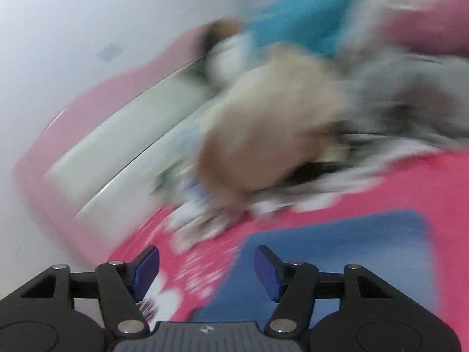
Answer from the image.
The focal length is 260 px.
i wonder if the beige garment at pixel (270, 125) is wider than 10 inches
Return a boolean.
False
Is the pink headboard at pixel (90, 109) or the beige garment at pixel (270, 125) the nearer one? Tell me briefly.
The beige garment is nearer.
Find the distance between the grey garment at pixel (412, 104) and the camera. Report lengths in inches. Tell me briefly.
It's roughly 12.0 inches from the lens.
